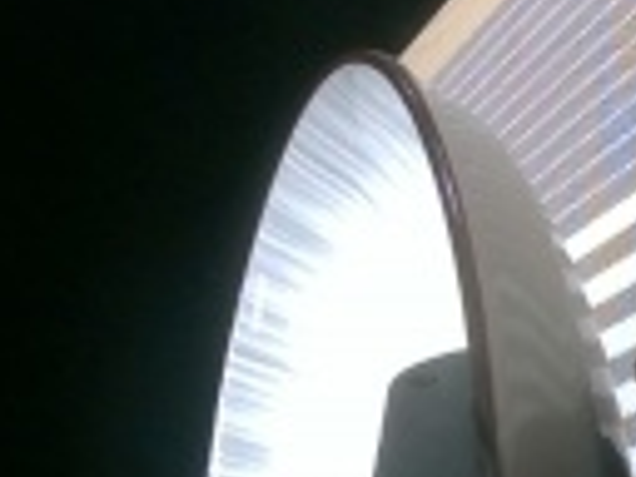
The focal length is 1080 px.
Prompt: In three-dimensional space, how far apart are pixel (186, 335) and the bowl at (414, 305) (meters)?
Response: 1.37 metres

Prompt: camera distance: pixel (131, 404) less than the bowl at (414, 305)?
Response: No

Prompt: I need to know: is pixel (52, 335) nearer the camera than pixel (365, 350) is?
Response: No

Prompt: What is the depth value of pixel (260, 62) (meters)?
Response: 1.67 metres

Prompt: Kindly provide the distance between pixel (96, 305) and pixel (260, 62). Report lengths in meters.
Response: 0.44 metres

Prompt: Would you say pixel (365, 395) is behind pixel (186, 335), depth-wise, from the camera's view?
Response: No

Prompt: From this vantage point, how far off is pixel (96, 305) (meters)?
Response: 1.51 metres

